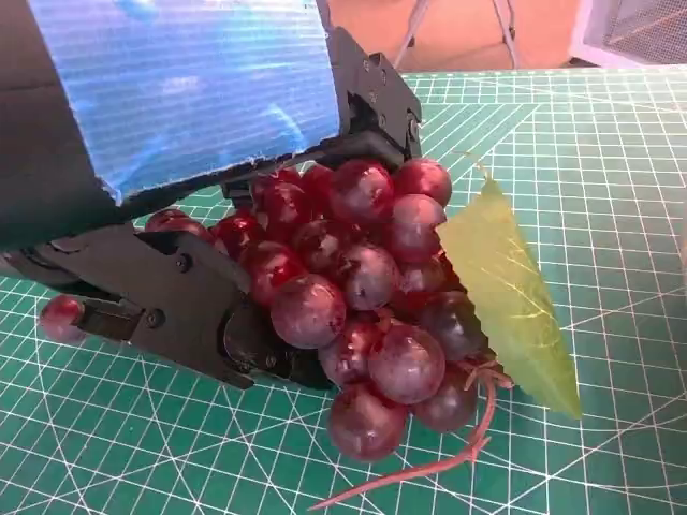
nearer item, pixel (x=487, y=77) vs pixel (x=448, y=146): pixel (x=448, y=146)
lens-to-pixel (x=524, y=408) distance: 12 cm
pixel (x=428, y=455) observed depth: 12 cm
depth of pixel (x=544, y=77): 25 cm
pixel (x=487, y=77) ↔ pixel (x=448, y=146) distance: 8 cm
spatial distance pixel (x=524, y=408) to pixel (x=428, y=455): 3 cm
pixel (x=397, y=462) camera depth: 12 cm
